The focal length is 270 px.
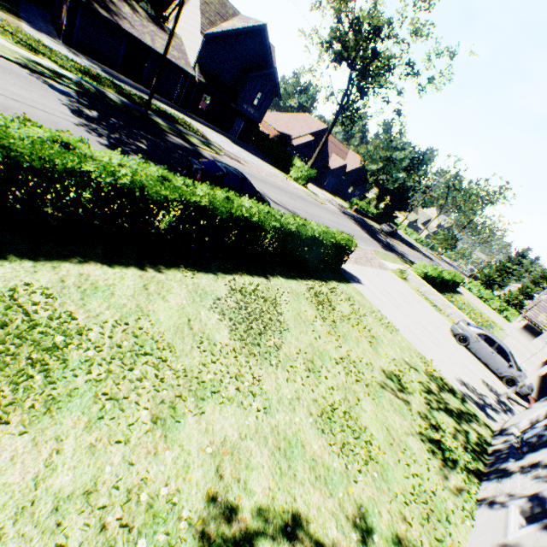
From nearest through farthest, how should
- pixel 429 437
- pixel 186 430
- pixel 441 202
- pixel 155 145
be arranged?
pixel 186 430
pixel 429 437
pixel 155 145
pixel 441 202

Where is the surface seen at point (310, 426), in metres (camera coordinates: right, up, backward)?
(0.77, -3.19, -5.69)

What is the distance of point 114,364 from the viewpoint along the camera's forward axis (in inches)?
176

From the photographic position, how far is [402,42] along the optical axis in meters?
23.2

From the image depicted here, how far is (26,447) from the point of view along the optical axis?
3186mm

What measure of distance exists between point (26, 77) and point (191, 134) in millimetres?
10572

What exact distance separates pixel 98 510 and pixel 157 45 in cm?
3326

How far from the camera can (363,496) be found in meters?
5.11

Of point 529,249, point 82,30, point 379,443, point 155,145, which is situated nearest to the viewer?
point 379,443

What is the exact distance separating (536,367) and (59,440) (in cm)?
2345

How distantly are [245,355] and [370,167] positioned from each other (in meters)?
47.1

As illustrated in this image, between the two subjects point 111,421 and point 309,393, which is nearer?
point 111,421

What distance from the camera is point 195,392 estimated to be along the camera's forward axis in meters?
4.88

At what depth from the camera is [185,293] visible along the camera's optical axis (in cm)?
679

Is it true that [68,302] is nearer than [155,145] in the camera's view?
Yes

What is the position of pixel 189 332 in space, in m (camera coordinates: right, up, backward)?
(-1.81, -1.26, -5.89)

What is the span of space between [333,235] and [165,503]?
1188 centimetres

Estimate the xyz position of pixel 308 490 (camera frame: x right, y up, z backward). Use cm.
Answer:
(60, -367, -463)

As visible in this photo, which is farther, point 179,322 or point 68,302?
point 179,322

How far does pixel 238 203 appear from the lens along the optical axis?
29.6 feet

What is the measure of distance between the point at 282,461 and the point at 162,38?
3569 cm

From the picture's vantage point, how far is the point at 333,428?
236 inches

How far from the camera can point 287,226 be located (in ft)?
33.8
